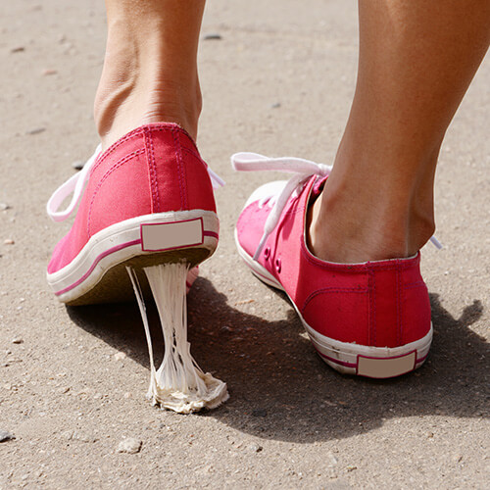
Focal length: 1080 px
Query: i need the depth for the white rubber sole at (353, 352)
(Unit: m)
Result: 0.687
